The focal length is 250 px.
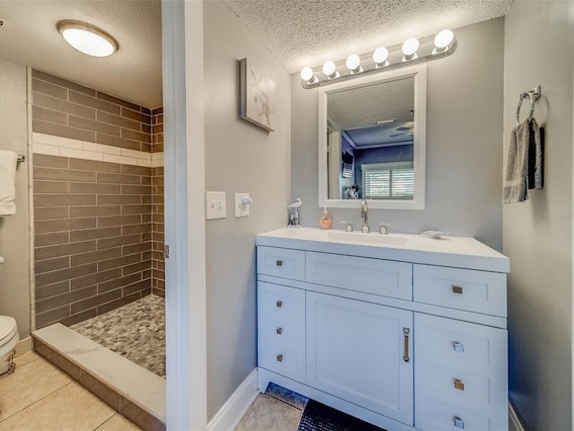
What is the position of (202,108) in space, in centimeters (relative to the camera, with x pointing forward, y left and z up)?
(103, 36, 45)

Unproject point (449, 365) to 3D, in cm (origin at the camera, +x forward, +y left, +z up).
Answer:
(108, -67, -62)

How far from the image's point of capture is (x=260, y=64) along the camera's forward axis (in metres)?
1.51

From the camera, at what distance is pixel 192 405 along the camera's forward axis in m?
1.00

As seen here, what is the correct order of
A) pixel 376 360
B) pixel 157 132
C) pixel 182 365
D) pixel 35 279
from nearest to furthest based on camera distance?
pixel 182 365
pixel 376 360
pixel 35 279
pixel 157 132

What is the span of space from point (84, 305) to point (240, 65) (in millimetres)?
2341

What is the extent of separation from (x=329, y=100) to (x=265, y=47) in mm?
563

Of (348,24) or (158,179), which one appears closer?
(348,24)

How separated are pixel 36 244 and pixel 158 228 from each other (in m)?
0.99

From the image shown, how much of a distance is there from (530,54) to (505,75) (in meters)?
0.29

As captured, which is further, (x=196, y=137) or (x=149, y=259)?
(x=149, y=259)

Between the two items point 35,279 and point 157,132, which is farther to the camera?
point 157,132

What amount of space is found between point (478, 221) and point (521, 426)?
96 cm

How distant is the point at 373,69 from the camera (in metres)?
1.65

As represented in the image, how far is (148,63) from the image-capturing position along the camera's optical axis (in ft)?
5.78

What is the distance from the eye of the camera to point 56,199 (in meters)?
1.88

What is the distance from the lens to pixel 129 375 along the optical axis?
141 cm

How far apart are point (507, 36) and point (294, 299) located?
1.79 metres

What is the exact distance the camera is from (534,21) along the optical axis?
43.6 inches

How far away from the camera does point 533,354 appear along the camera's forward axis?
1.12m

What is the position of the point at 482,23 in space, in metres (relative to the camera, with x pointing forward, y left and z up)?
(1.46, -1.08, 1.06)

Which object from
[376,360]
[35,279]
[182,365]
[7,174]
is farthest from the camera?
[35,279]

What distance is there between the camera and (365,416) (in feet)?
4.06
